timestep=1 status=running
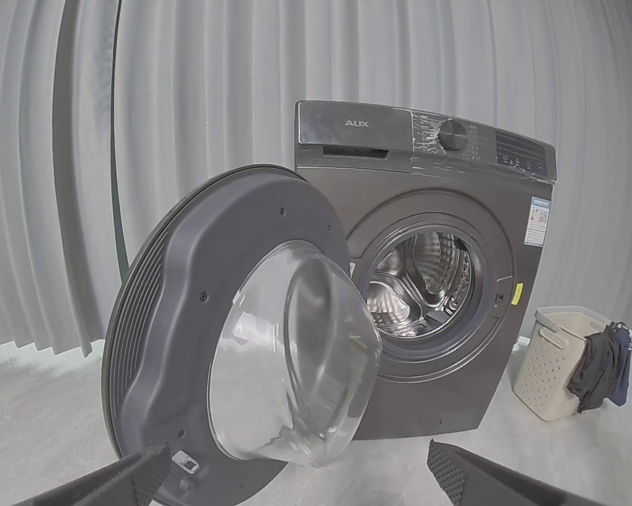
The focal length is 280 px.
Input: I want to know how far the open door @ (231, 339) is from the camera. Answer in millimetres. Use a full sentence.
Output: The distance from the camera to the open door @ (231, 339) is 226 mm.
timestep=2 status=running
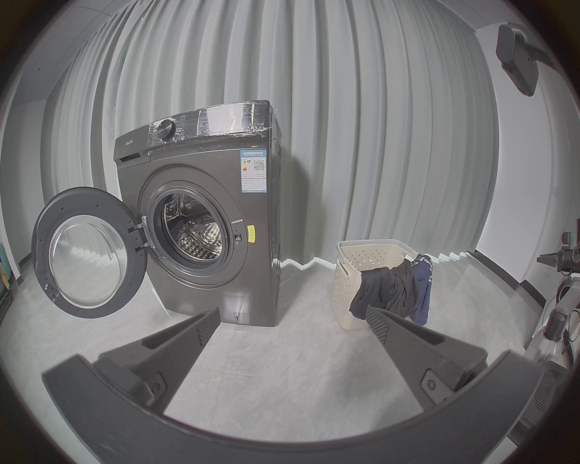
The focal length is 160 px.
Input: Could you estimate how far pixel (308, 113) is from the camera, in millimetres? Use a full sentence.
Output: In camera coordinates, pixel (308, 113) has a depth of 723 mm.
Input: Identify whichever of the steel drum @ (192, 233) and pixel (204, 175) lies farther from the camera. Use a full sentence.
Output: Between the steel drum @ (192, 233) and pixel (204, 175), the object deeper in the scene is the steel drum @ (192, 233).
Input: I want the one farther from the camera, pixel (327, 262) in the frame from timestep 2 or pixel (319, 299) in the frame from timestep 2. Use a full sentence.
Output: Comparing pixel (319, 299) in the frame from timestep 2 and pixel (327, 262) in the frame from timestep 2, the more distant object is pixel (327, 262) in the frame from timestep 2.
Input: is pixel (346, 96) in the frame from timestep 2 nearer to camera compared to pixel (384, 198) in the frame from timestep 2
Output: yes
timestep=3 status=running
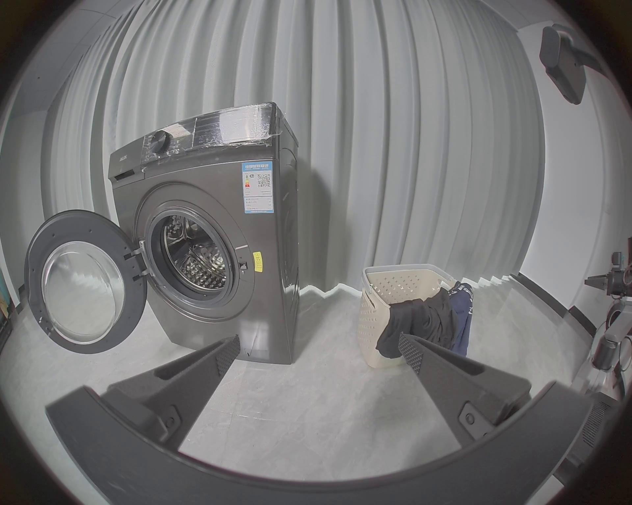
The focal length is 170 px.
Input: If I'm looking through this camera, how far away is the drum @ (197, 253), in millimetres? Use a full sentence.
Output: The distance from the camera to the drum @ (197, 253) is 717 mm.
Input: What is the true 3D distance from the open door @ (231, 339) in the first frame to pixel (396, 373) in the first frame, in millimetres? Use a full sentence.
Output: The distance from the open door @ (231, 339) in the first frame to pixel (396, 373) in the first frame is 522 mm.
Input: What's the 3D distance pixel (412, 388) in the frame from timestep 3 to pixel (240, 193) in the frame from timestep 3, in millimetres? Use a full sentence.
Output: The straight-line distance between pixel (412, 388) in the frame from timestep 3 and pixel (240, 193) in the frame from timestep 3 is 848 mm.
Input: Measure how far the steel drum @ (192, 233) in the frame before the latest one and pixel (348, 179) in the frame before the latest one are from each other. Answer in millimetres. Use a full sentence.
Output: The real-world distance between the steel drum @ (192, 233) in the frame before the latest one and pixel (348, 179) in the frame before the latest one is approximately 912 mm.
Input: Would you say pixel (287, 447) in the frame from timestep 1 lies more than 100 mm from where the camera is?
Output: yes
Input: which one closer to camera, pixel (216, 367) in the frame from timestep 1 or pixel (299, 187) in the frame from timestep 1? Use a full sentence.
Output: Looking at pixel (216, 367) in the frame from timestep 1 and pixel (299, 187) in the frame from timestep 1, what sits nearer the lens is pixel (216, 367) in the frame from timestep 1.
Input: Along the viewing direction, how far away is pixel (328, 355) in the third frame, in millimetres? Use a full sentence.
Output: Along the camera's viewing axis, pixel (328, 355) in the third frame is 655 mm out.
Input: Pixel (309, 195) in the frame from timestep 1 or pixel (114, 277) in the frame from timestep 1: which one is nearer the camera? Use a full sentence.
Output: Of pixel (309, 195) in the frame from timestep 1 and pixel (114, 277) in the frame from timestep 1, the camera is closer to pixel (309, 195) in the frame from timestep 1.
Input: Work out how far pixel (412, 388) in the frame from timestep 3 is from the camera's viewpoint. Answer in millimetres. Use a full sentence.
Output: Seen from the camera, pixel (412, 388) in the frame from timestep 3 lies at a depth of 486 mm.
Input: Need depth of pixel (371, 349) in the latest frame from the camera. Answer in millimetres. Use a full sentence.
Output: By my estimate, pixel (371, 349) in the latest frame is 560 mm from the camera.
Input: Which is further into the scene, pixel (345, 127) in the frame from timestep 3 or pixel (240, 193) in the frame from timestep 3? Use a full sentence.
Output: Of pixel (345, 127) in the frame from timestep 3 and pixel (240, 193) in the frame from timestep 3, the one sitting further away is pixel (345, 127) in the frame from timestep 3.
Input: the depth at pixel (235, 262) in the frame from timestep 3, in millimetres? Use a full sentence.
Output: The estimated depth of pixel (235, 262) in the frame from timestep 3 from the camera is 418 mm.
